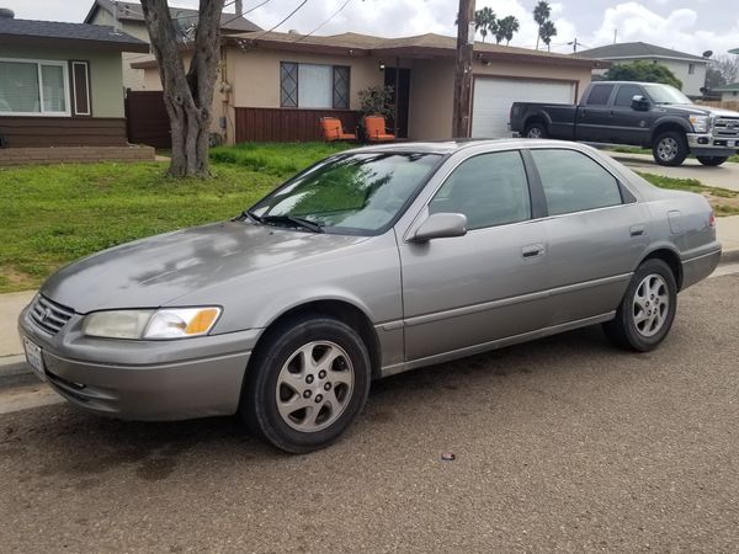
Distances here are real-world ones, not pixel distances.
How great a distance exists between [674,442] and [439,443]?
49.8 inches

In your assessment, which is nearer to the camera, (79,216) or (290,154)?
(79,216)

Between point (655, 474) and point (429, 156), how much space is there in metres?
2.27

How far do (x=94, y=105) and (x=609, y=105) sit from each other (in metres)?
13.3

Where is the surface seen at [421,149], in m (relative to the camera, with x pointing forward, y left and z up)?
(4.84, -0.34, 0.83)

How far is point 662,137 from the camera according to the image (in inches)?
739

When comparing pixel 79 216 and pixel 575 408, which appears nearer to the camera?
pixel 575 408

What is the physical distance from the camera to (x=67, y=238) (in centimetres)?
848

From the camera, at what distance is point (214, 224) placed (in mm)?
4969

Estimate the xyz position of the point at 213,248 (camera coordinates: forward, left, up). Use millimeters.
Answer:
(4168, 877, 163)

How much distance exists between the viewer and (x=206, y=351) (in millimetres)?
3438

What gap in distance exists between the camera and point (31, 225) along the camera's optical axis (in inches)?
365

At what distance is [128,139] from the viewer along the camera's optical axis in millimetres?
21609

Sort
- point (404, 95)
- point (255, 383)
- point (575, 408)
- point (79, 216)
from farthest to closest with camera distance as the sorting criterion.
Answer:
point (404, 95) > point (79, 216) > point (575, 408) > point (255, 383)

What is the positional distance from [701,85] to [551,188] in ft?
217

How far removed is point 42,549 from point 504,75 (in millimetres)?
23085

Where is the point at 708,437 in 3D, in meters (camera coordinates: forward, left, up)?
(4.04, -1.85, -0.88)

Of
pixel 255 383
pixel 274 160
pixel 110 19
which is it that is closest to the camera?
pixel 255 383

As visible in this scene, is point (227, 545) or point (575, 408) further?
point (575, 408)

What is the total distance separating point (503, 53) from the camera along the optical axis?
76.4ft

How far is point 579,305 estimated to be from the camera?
498 cm

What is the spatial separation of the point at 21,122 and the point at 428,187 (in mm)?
15912

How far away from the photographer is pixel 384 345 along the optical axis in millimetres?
4051
